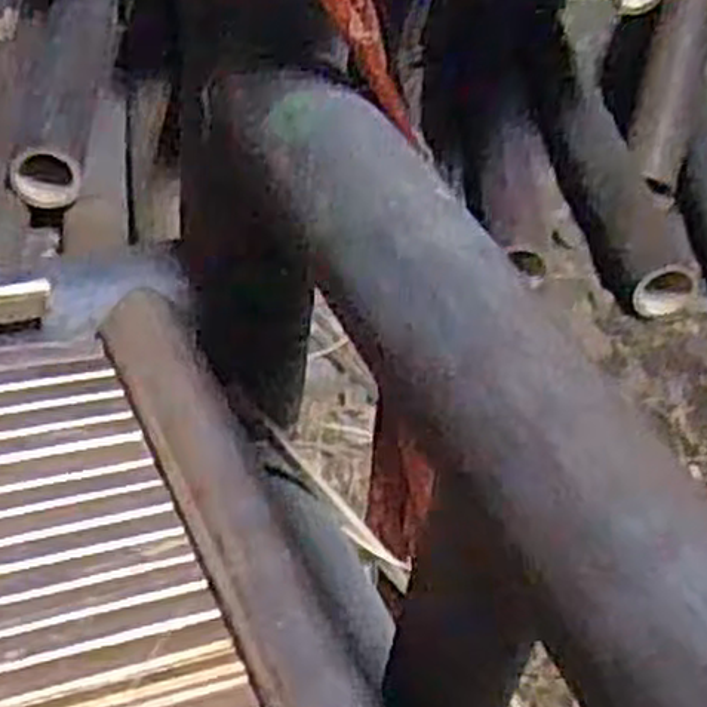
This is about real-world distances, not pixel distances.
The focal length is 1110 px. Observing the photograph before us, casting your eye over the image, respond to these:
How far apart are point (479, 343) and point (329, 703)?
0.131m

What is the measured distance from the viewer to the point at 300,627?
1.240 feet

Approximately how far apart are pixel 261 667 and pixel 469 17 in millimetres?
856

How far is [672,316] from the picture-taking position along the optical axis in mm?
1073

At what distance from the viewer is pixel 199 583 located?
405 millimetres

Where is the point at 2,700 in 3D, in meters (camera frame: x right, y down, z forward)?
(-0.116, 0.115, 0.356)

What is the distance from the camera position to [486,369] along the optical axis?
12.61 inches

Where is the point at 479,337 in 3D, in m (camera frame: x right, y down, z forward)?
(0.036, -0.004, 0.325)

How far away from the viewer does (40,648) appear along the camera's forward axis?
0.374 m

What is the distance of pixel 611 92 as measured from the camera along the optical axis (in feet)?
4.233

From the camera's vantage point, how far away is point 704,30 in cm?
124.0

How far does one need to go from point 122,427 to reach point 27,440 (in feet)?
0.130

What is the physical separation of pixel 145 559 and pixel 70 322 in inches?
5.42

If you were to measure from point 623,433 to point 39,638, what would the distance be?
0.214 metres

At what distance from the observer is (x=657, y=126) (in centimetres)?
126.1

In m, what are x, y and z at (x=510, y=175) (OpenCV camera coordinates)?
(0.154, -0.174, 1.119)

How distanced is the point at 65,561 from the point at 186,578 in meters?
0.045

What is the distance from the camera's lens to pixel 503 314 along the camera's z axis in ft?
1.066
